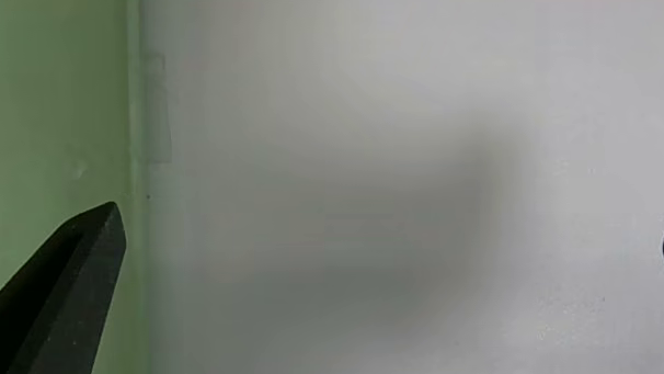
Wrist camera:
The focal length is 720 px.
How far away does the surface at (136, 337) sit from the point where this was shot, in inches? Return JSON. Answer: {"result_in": 8.0}
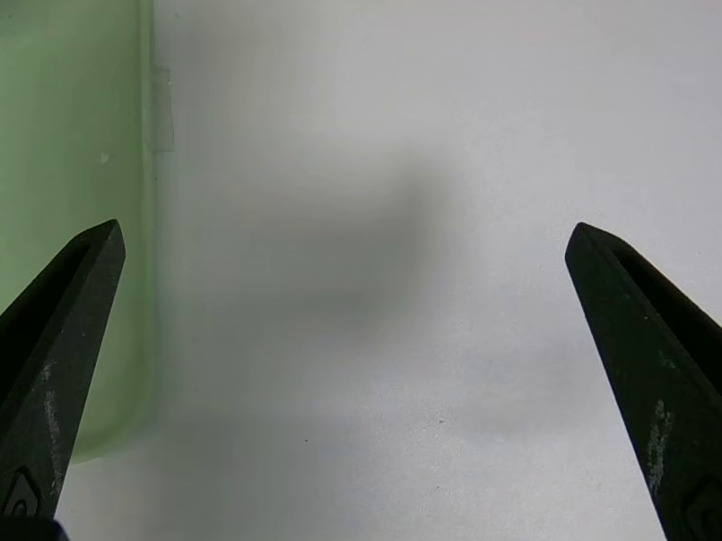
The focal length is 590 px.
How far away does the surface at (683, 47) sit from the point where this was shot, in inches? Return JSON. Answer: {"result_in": 8.6}
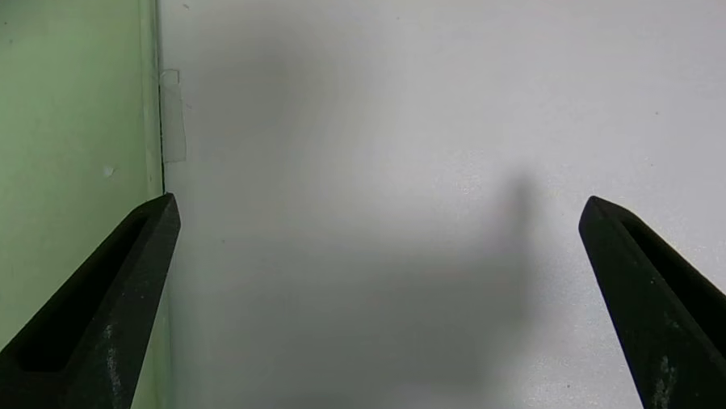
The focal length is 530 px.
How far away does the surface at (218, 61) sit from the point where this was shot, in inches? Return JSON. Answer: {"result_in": 6.9}
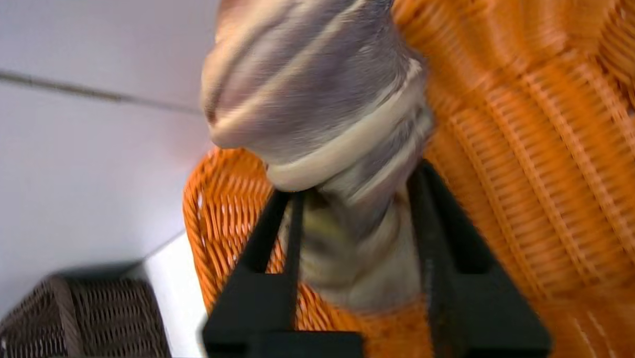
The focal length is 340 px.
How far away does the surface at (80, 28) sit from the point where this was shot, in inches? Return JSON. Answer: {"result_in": 7.2}
